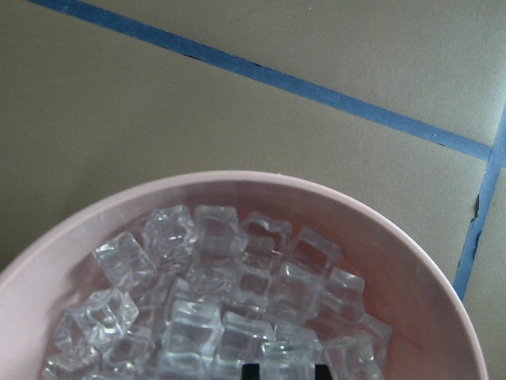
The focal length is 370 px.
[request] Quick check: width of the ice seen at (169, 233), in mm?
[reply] Roughly 24 mm.
